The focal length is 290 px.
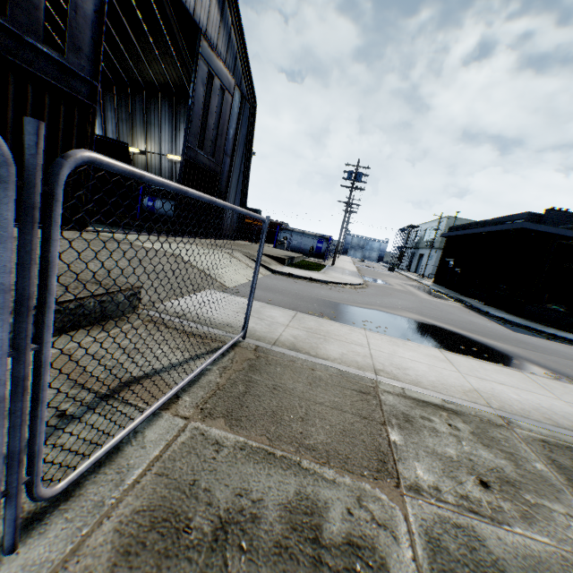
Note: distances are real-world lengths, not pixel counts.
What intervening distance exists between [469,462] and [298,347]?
294cm

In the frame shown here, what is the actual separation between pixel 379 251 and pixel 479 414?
3142 inches

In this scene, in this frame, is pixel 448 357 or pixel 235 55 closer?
pixel 448 357

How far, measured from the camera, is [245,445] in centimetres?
269

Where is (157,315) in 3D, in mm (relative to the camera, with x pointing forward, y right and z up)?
(5395, -2436, -548)

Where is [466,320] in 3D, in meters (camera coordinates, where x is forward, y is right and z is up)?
(14.12, 8.85, -1.65)

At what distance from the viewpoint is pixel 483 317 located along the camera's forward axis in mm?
16406

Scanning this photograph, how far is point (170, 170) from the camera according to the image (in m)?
26.3

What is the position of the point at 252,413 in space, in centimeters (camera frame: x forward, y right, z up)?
(318, -37, -141)

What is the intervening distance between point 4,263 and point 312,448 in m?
2.76

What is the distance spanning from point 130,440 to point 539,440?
5.08 meters

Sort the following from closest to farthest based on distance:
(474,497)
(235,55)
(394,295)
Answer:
(474,497)
(394,295)
(235,55)

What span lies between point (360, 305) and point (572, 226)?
2088cm

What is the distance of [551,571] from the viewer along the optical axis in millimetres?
2121

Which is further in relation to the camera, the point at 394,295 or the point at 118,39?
the point at 118,39

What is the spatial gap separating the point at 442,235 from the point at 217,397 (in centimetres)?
3557

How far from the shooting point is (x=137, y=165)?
26.9 meters

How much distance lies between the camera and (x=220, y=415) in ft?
9.91

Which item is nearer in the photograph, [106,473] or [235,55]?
[106,473]

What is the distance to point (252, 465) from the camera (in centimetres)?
249

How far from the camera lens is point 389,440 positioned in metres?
3.24

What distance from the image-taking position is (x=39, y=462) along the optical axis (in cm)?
158

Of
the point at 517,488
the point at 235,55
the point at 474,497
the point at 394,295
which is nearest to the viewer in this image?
the point at 474,497
